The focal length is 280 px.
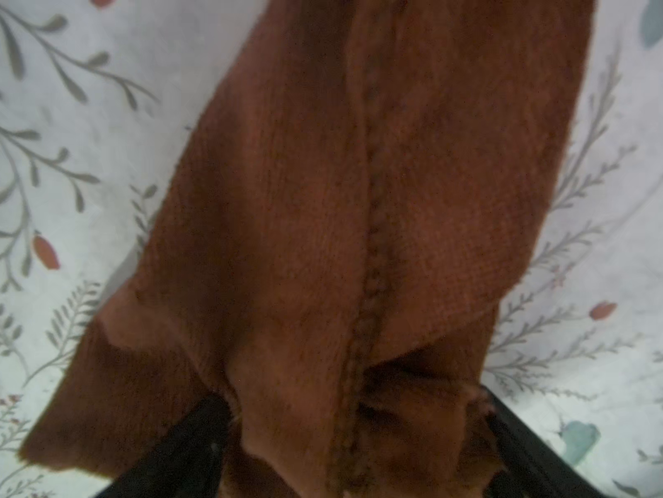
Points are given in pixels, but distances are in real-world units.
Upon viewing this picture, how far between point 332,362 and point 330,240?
3.2cm

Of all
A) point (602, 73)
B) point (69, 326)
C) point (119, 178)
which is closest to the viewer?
point (602, 73)

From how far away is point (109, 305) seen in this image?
0.095 m

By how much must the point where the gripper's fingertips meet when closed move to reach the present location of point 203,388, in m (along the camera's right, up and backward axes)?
(-0.049, 0.006, 0.000)

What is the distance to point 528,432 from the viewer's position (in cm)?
6.9

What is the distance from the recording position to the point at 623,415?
0.092m

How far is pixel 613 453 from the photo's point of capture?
0.321 feet

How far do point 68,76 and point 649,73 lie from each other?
14.1 cm

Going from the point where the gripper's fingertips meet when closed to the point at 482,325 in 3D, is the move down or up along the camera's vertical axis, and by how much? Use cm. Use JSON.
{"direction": "up", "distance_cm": 2.8}

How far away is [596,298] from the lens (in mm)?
78

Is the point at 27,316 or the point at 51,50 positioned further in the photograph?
the point at 27,316

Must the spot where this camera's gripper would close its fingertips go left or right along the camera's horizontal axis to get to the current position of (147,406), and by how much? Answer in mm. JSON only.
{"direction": "left", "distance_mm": 67}

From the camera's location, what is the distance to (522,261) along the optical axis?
0.073 meters

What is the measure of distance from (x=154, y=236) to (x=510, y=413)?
0.363ft

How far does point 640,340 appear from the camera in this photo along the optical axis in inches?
3.20

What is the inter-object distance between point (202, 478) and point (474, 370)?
0.280ft

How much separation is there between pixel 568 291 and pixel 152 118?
0.412 ft

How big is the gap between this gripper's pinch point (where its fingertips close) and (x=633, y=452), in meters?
0.107

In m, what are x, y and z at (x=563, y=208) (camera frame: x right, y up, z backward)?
(0.062, 0.010, -0.071)

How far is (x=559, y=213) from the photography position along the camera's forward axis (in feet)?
0.233

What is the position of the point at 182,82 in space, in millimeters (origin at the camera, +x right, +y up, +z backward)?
(-37, 39, -72)

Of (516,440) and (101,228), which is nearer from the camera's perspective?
(516,440)

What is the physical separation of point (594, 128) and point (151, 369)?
144 mm

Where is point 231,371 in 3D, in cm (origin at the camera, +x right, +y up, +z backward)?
(-3.2, -3.7, -9.3)

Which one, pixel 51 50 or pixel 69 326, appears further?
pixel 69 326

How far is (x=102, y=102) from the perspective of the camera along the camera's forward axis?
0.250 ft

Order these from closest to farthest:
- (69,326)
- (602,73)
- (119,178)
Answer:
(602,73), (119,178), (69,326)
